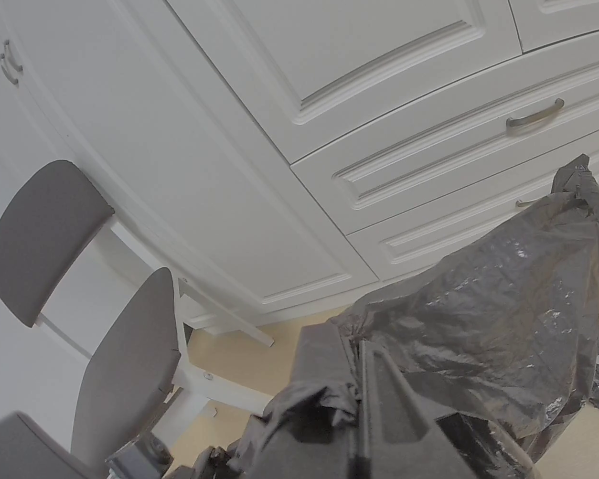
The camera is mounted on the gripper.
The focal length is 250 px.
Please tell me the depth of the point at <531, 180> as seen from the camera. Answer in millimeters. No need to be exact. 321 millimeters.
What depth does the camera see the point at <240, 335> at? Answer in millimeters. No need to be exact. 933 millimeters.
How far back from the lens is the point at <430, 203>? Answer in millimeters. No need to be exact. 403 millimeters.
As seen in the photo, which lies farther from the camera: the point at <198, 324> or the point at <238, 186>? The point at <198, 324>.
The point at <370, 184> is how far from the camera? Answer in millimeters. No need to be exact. 395 millimeters.
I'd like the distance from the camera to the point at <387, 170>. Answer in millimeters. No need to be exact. 370 millimeters.
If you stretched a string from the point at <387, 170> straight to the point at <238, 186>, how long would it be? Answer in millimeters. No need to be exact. 262 millimeters.
